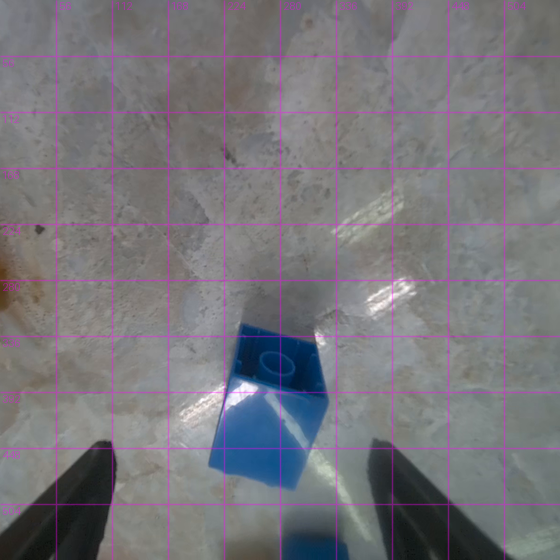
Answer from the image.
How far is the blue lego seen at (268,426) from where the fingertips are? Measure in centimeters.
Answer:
About 1.4 cm.
